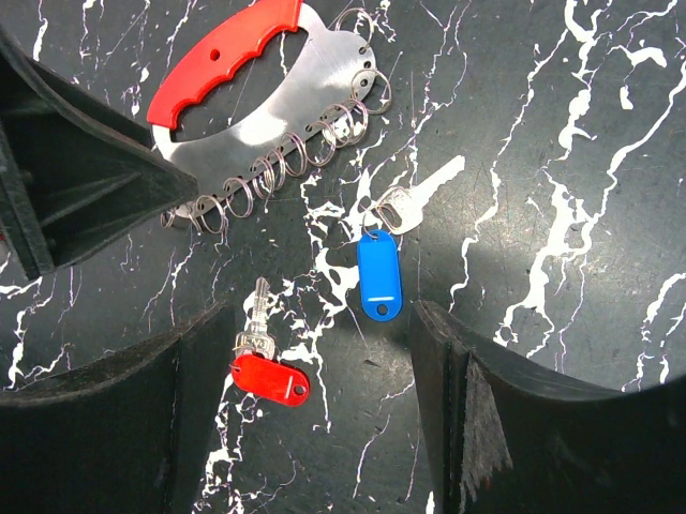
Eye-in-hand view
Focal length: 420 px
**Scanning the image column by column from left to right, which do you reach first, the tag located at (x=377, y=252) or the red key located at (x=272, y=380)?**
the red key

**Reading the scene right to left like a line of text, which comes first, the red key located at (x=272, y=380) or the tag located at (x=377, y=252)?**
the tag

